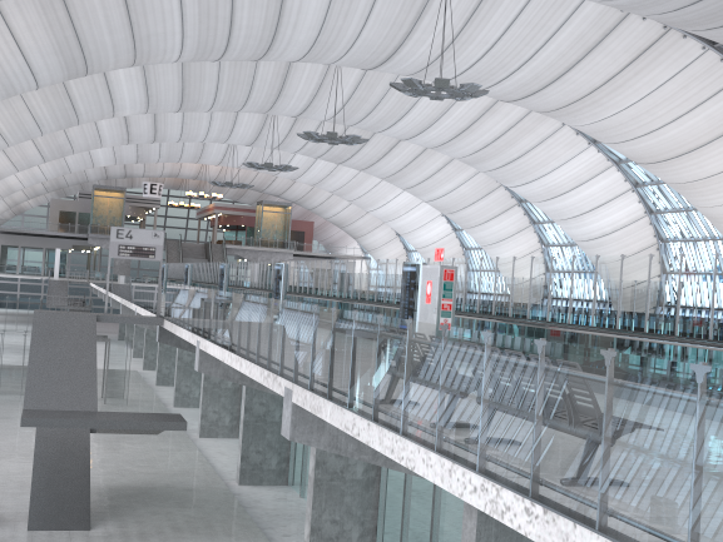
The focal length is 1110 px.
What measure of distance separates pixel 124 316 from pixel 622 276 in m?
17.9

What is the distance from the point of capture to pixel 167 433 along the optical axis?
44.4 meters

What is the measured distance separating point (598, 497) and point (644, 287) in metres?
12.4

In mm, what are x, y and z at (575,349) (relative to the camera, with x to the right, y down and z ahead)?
(1323, 488, 6781)

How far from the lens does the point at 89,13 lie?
44350 millimetres

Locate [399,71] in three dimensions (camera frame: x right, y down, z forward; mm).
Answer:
(1862, -9761, 54508)

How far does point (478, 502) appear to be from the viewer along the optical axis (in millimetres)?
8199

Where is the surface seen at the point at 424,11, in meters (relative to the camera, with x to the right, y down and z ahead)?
(2.69, -11.06, 47.37)

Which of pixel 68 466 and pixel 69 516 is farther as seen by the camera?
pixel 68 466

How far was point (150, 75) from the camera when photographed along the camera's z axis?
63.2 m

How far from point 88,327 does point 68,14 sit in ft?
57.3

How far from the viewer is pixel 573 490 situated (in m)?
6.67

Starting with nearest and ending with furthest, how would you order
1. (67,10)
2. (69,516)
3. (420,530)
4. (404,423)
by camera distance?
(404,423)
(420,530)
(69,516)
(67,10)

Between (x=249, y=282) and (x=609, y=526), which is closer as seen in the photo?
(x=609, y=526)

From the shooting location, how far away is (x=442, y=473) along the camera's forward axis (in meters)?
8.97

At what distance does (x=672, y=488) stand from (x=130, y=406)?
48909mm

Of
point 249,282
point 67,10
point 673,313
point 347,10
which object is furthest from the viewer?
point 249,282

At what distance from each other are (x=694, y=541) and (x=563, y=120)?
53828 millimetres

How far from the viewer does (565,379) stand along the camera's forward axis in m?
6.88

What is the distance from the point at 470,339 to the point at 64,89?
5734 centimetres

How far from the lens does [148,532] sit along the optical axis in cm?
2736

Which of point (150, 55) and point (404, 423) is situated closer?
point (404, 423)

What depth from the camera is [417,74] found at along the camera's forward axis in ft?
179
